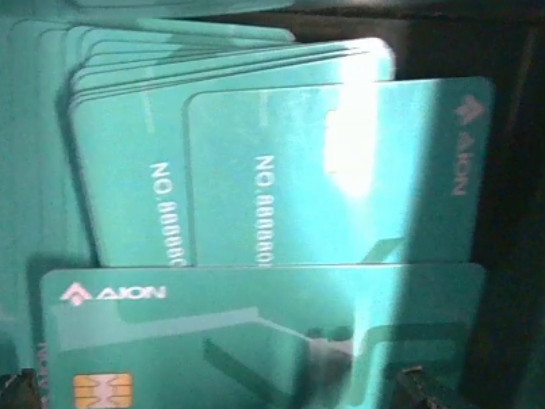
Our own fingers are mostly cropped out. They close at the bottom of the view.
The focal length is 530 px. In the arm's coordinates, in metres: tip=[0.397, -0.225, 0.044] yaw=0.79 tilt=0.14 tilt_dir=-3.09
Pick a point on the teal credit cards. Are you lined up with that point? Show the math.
Teal credit cards: at (237, 153)
Going straight down, the gripper lands at: (216, 368)
Gap right in the picture ≈ 0.004 m
Gap up in the picture ≈ 0.043 m
Picture right, in the arm's axes = (cos(yaw), sin(yaw)) = (cos(0.79), sin(0.79)) = (0.704, 0.710)
Picture up, in the arm's axes = (-sin(yaw), cos(yaw)) = (-0.710, 0.704)
Move = gap right × picture right + gap up × picture up = 0.004 × (0.704, 0.710) + 0.043 × (-0.710, 0.704) = (-0.028, 0.033) m
Goal = tip + move = (0.397, -0.225) + (-0.028, 0.033) = (0.369, -0.192) m
Length of the move = √((-0.028)² + 0.033²) = 0.043 m
Lined up (within 0.02 m)? 0.043 ≥ 0.02, so no
